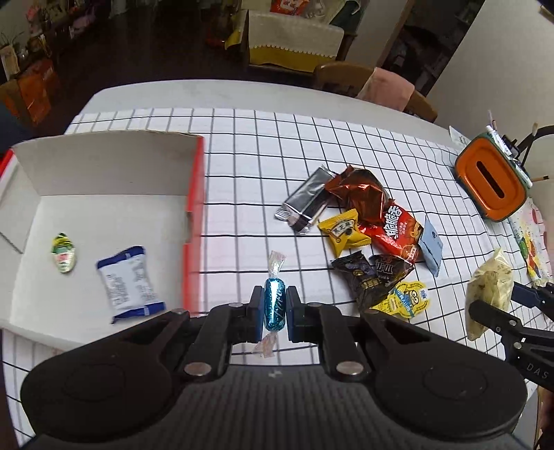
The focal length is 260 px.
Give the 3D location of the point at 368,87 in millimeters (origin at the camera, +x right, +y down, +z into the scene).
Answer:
(294, -445, 681)

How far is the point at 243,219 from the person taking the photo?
0.33m

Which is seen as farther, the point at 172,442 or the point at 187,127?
the point at 187,127

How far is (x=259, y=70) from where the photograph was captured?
1.74 meters

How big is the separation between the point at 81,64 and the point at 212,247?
2752mm

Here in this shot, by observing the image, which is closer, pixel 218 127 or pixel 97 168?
pixel 97 168

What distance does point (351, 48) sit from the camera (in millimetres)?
1629

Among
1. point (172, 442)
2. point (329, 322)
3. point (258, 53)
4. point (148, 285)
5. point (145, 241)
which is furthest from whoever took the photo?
point (258, 53)

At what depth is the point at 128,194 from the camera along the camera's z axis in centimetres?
30.7

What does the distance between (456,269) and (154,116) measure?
598 millimetres

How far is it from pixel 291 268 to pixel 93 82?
2.26m

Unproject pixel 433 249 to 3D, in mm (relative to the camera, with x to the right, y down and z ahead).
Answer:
(243, 29, 342)

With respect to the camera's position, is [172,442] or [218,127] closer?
[172,442]

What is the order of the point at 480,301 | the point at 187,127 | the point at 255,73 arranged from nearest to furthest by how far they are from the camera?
1. the point at 480,301
2. the point at 187,127
3. the point at 255,73

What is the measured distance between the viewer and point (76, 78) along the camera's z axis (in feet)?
4.81

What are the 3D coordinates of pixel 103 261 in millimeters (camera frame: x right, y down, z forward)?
(-195, 35, 250)

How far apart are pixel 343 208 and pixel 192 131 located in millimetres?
271

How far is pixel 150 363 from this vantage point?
0.06 metres

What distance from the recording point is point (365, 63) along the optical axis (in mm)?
1757

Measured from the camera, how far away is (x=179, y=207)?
315 millimetres

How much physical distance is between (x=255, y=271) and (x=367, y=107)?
494mm

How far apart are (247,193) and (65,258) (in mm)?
257

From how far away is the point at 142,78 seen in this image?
1.56m
